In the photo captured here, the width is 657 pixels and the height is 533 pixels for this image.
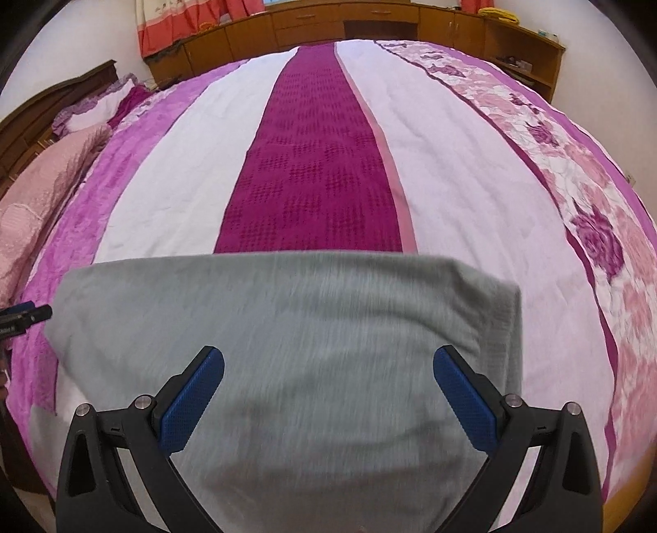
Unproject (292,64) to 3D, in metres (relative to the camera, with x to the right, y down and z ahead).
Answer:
(-0.118, -0.699, 0.617)

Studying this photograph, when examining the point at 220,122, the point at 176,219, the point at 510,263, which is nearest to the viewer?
the point at 510,263

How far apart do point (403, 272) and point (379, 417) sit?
0.102 m

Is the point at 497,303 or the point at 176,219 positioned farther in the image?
the point at 176,219

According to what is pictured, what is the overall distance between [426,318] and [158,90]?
193.8 centimetres

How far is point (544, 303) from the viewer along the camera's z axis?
15.2cm

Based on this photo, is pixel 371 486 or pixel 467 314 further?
pixel 467 314

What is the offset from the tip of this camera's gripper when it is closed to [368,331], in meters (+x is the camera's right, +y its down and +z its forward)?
(0.026, 0.002, 0.039)

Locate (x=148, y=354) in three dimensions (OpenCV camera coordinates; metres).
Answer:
(-0.164, 0.073, 0.180)

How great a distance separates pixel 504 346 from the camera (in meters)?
0.129

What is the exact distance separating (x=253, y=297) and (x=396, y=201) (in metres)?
0.155

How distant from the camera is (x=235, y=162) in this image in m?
0.308

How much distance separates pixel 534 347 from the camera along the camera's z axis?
138mm

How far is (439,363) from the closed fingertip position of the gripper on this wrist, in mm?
56

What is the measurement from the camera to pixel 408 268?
175mm

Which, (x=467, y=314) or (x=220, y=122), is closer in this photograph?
(x=467, y=314)

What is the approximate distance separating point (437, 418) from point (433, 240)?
0.141m

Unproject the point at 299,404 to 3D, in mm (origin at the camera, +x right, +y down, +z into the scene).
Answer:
(-19, 84, 148)

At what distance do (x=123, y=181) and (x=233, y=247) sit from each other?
41.4cm

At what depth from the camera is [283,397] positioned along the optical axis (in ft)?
0.493

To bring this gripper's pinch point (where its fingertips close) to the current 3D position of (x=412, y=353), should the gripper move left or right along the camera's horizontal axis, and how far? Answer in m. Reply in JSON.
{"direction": "right", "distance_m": 0.056}

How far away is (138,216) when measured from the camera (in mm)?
296

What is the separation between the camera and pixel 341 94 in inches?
15.35

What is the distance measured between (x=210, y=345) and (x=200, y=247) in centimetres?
11.1

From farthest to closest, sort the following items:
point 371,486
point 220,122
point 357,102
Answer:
1. point 220,122
2. point 357,102
3. point 371,486

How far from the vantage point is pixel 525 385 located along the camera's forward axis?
0.419ft

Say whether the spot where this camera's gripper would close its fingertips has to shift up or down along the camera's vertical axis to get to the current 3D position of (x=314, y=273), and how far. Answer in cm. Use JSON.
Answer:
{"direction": "up", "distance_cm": 3.8}
